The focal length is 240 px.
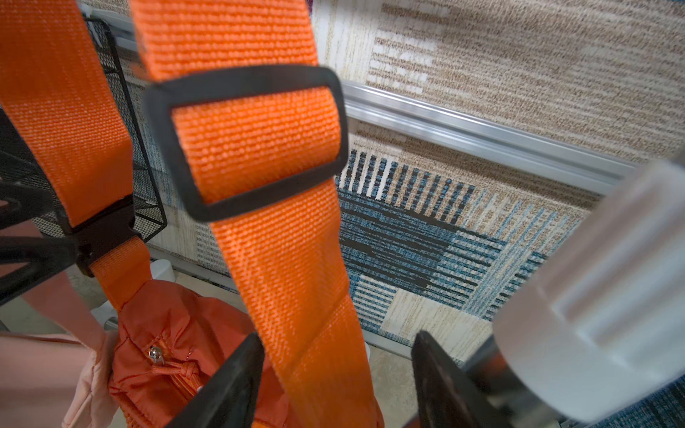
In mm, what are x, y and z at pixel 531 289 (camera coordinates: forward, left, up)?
(60, -48, -18)

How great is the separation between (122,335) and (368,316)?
0.37 meters

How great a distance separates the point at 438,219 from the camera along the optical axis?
35.0 cm

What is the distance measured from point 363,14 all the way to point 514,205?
0.928 feet

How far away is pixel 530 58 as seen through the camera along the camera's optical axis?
238 millimetres

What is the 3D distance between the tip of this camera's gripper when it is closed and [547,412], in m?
0.06

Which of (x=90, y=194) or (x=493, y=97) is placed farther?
(x=493, y=97)

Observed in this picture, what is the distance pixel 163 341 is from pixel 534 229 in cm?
45.2

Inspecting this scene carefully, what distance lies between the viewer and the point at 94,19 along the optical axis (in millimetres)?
280

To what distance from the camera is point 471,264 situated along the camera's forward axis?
0.37 m

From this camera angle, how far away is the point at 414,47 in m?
0.26

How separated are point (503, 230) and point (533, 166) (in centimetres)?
12.6

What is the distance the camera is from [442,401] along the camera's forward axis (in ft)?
0.24

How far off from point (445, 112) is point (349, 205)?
0.19m

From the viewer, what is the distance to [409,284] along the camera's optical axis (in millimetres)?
416

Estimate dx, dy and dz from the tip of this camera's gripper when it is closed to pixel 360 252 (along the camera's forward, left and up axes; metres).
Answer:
(0.317, -0.038, -0.014)

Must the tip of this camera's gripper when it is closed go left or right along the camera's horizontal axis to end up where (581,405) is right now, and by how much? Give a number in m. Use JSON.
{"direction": "right", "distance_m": 0.053}

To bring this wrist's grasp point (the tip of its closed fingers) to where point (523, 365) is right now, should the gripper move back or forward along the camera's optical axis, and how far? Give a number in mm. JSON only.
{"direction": "back", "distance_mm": 36}

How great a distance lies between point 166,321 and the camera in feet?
0.79

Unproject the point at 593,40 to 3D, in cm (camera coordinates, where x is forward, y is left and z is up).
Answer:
(22.1, -23.5, 14.7)

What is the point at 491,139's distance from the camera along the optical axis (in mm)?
235

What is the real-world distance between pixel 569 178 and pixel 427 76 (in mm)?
169

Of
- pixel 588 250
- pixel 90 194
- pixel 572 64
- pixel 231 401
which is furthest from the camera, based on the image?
pixel 572 64

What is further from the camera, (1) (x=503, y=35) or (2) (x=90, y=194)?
(1) (x=503, y=35)

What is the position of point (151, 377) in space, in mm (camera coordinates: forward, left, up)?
(227, 176, -146)

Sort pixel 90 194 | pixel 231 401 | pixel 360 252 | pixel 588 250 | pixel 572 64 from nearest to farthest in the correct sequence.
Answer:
pixel 588 250, pixel 231 401, pixel 90 194, pixel 572 64, pixel 360 252

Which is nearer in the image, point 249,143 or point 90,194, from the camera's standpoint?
point 249,143
